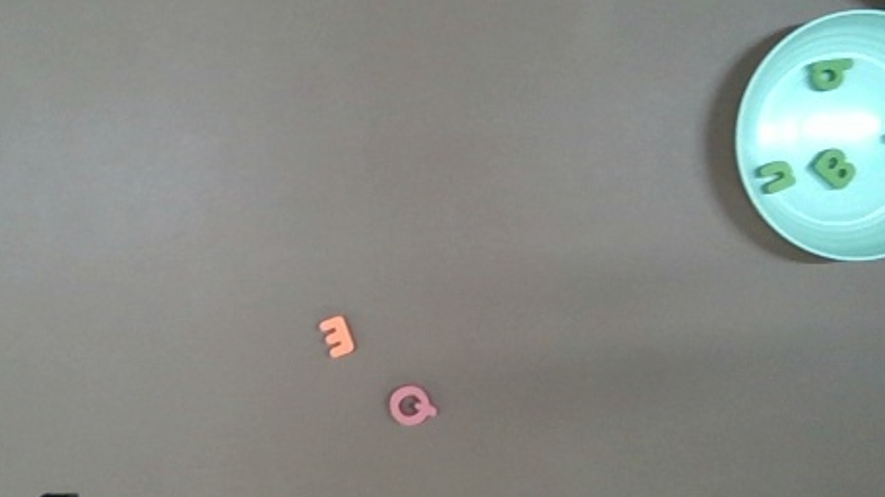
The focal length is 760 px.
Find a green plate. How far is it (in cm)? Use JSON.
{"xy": [852, 146], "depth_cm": 61.6}
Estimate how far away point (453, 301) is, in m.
0.626
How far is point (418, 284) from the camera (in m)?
0.626
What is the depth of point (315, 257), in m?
0.625
